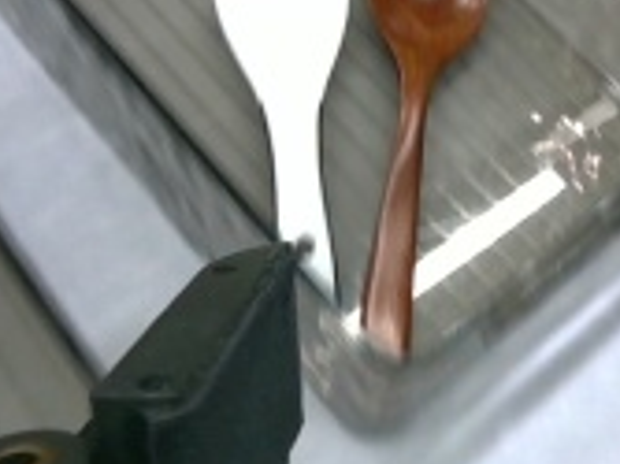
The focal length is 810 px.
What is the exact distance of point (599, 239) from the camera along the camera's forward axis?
0.250m

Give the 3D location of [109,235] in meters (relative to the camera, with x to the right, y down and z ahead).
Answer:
(-0.056, 0.001, 0.251)

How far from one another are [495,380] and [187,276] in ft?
0.311

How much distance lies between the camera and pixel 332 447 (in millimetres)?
224

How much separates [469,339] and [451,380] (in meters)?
0.014

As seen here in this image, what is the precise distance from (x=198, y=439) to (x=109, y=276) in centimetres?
18.0

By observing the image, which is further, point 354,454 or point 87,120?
point 87,120

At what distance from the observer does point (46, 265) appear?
0.809 ft

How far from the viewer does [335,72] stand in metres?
0.275

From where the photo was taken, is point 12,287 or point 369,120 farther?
point 369,120

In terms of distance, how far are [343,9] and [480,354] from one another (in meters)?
0.120

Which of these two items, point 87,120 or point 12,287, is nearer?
point 12,287

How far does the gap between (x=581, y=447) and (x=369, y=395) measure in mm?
63

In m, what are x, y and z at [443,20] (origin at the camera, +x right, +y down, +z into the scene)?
(0.044, -0.069, 0.262)

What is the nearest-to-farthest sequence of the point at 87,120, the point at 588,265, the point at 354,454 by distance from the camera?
the point at 354,454, the point at 588,265, the point at 87,120

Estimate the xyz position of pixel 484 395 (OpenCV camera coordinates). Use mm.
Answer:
(51, 48, 229)

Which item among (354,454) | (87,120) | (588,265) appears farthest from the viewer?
(87,120)

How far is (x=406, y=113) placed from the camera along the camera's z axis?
25.8 centimetres

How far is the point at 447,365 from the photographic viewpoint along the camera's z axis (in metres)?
0.230

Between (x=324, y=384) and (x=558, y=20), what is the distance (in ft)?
0.520

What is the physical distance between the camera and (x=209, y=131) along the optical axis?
0.264 meters

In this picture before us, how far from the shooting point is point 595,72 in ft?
0.908

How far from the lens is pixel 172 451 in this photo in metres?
0.069
